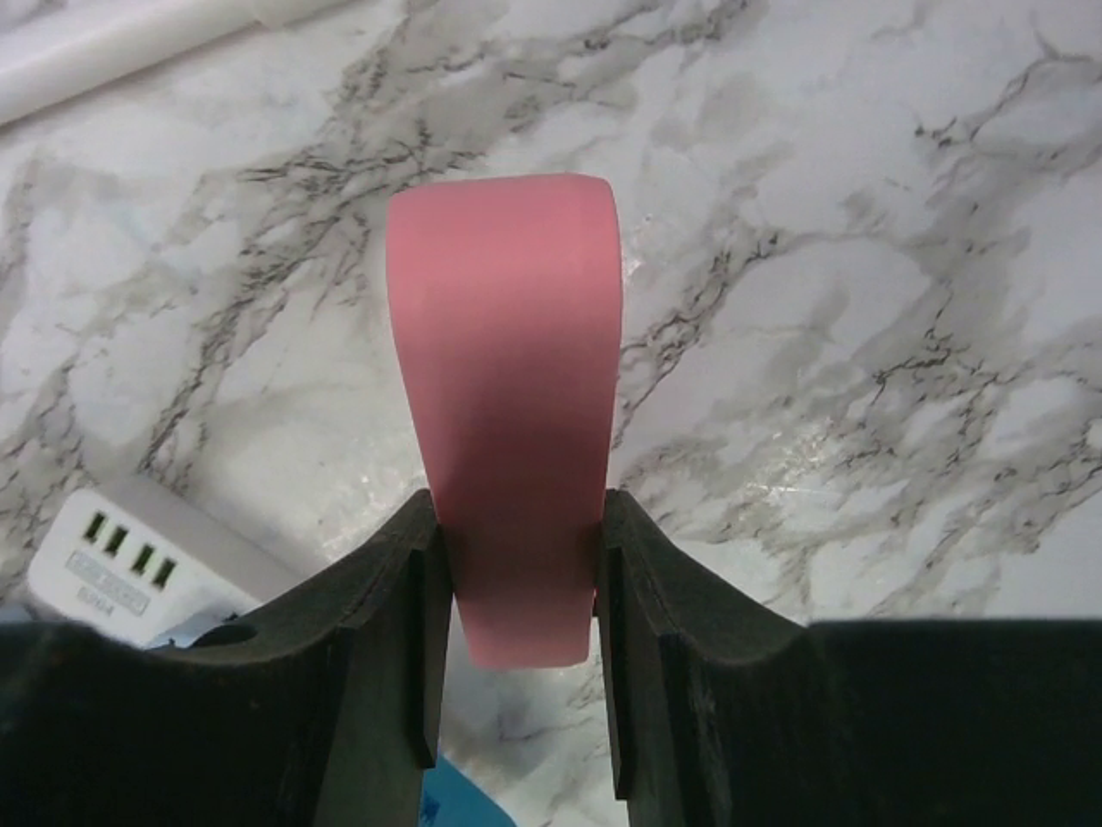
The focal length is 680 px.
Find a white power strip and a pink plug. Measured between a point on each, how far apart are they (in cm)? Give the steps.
White power strip: at (131, 560), depth ≈ 24.8 cm
Pink plug: at (503, 266), depth ≈ 8.1 cm
Offset across the image ≈ 16.7 cm
Depth offset = 24.8 - 8.1 = 16.7 cm
Total distance = √(offset across the image² + depth offset²) = √(16.7² + 16.7²) = 23.6 cm
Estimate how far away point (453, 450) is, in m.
0.102
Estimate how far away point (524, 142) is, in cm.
25.9
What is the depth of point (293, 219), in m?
0.267
